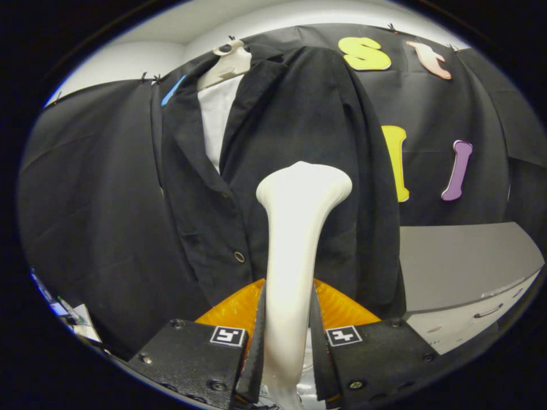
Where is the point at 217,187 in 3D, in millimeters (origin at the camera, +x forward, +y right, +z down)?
(266, -85, -30)

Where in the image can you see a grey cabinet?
(462,256)

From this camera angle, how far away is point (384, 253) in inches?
9.50

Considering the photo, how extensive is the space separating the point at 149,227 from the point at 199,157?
2.604ft

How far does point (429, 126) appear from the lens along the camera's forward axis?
16.06 inches

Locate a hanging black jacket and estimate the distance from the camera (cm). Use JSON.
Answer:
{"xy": [289, 122], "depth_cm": 22.5}

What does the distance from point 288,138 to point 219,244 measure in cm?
22.7

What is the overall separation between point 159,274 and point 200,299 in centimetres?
37.7

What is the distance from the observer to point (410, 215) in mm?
560

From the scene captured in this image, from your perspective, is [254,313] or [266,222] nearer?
[254,313]

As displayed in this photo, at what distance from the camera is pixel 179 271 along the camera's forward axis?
0.921 m

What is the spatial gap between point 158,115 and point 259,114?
0.962 metres

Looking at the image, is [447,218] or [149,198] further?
[149,198]

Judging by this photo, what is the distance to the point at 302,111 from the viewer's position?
21.7cm

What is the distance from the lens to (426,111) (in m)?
0.390

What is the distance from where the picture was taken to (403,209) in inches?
22.17

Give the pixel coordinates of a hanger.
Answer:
(228, 60)

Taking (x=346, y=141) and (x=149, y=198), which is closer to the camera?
(x=346, y=141)

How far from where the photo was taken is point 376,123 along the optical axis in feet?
0.719

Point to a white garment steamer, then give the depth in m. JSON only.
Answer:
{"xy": [294, 239], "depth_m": 0.126}

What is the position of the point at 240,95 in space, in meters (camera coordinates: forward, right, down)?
(0.218, -0.052, -0.181)
